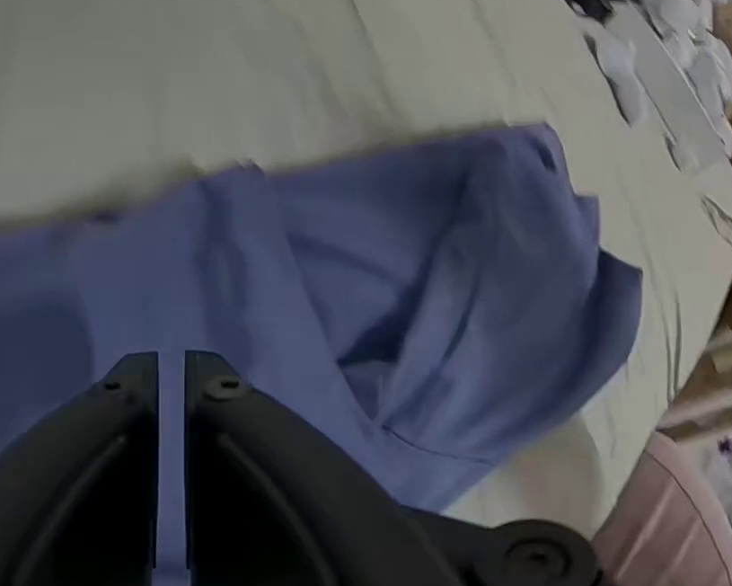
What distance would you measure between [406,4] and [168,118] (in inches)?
9.67

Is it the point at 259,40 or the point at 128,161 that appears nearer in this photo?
the point at 128,161

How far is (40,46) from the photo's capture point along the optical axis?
0.17 m

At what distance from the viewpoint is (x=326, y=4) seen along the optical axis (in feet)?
0.99

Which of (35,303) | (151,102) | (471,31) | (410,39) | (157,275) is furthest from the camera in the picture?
(471,31)

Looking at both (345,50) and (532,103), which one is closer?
(345,50)

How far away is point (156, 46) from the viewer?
8.30 inches

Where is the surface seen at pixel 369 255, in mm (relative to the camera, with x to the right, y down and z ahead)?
(2, -16, 229)

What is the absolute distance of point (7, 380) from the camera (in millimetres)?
134

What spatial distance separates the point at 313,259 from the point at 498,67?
11.57 inches

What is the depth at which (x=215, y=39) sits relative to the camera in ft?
0.77

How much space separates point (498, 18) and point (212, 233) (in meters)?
0.41

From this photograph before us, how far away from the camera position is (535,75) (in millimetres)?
451

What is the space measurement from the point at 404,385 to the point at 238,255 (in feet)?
0.29

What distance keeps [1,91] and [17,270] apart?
0.09 meters

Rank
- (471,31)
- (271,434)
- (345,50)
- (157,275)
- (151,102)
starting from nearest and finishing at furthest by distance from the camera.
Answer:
1. (271,434)
2. (157,275)
3. (151,102)
4. (345,50)
5. (471,31)

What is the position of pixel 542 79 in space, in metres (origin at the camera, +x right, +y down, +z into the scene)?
(0.182, -0.186, 0.459)

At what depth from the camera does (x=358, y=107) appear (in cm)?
28.1

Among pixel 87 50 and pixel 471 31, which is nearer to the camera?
pixel 87 50

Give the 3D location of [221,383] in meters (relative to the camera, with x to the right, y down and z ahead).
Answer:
(-0.025, 0.017, 0.091)

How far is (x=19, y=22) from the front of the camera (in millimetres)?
169

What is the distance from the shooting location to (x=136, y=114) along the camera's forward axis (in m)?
0.19

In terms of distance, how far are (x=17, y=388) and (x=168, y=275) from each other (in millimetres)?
68
